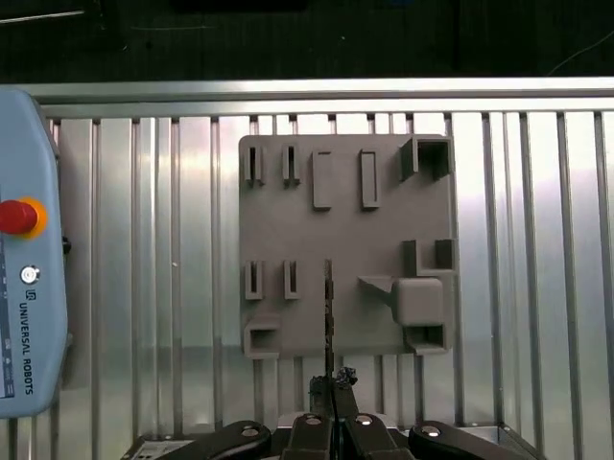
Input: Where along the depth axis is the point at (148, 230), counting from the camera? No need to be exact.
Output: 0.37 meters
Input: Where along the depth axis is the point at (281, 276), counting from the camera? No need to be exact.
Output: 0.37 meters
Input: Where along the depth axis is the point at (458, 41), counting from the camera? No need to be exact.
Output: 1.21 meters
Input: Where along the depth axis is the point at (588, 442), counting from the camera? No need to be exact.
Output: 0.37 meters
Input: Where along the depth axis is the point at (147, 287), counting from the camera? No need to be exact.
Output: 0.37 meters
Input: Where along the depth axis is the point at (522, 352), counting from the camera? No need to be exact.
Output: 0.38 meters
